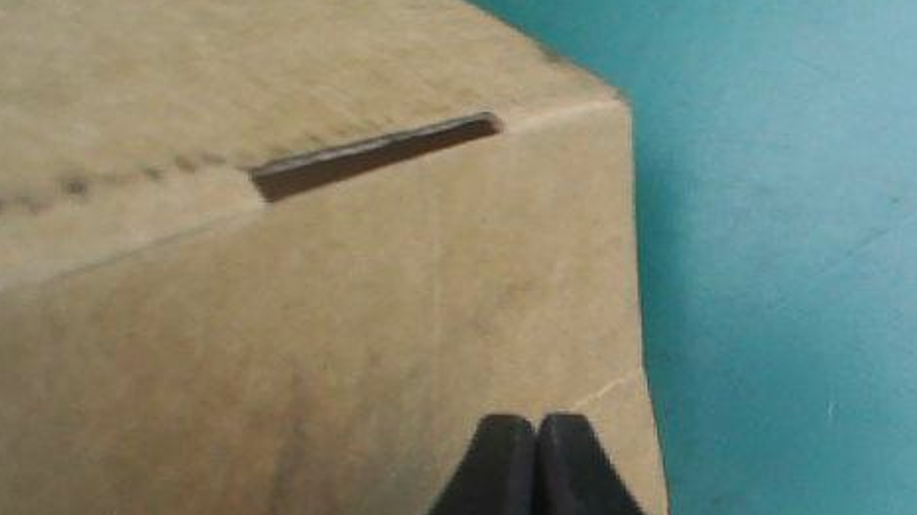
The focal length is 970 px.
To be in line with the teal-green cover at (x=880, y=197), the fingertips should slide 90 millimeters right.
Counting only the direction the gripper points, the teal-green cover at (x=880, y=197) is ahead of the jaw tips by 136 millimeters.
